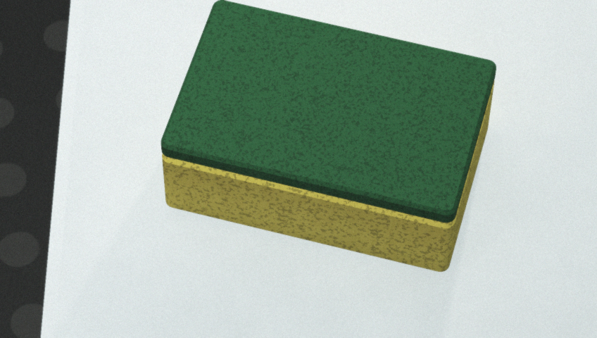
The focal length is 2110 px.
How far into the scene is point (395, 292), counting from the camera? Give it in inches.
24.5 inches.
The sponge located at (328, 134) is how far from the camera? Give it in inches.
24.1 inches.
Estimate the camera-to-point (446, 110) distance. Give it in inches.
24.3 inches.
